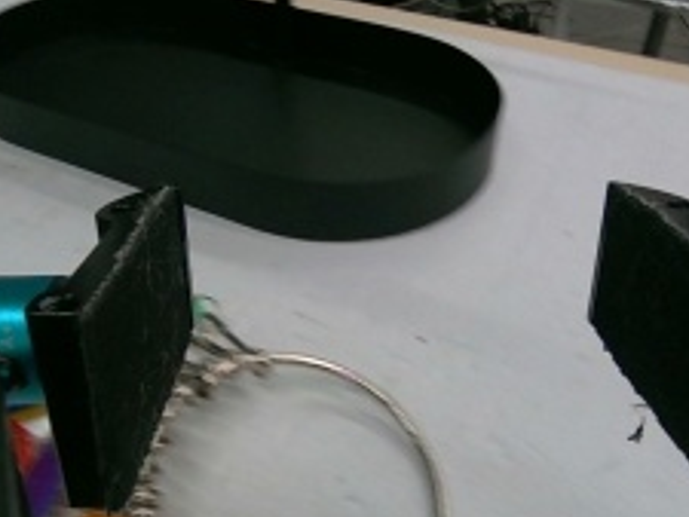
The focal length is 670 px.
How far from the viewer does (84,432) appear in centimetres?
7.4

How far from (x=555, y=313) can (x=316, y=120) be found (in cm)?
16.7

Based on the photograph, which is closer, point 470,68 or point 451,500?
point 451,500

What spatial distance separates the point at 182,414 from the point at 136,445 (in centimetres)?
13.0

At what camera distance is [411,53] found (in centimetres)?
36.6

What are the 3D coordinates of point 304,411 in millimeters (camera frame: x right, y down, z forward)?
(-13, 49, 211)

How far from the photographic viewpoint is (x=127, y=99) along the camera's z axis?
0.366m

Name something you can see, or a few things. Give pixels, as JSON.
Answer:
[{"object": "ring", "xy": [335, 497]}]

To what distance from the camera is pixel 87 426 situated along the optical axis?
2.91 inches

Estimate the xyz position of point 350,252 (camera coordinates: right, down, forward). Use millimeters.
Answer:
(3, -2, 270)

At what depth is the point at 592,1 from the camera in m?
2.089

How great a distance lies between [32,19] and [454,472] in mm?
366

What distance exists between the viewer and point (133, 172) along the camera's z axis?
0.297 meters

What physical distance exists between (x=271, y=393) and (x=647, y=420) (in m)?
0.120

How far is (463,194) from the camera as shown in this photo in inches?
11.21

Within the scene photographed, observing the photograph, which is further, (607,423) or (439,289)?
(439,289)

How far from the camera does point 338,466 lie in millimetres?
196

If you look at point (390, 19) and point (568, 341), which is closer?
point (568, 341)
